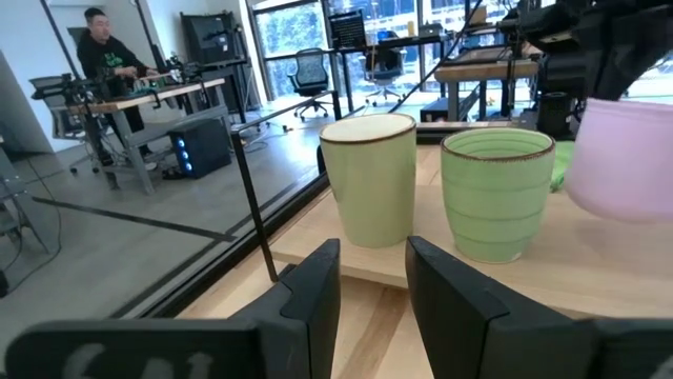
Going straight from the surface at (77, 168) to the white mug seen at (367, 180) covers 5.3 m.
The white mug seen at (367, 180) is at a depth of 0.3 m.
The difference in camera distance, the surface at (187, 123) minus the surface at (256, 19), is -1.8 m.
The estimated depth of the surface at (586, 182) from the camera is 0.3 m.
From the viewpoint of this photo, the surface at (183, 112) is 3.6 m away.
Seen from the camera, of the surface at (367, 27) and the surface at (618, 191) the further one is the surface at (367, 27).
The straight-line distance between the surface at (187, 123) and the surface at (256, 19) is 2.7 m.
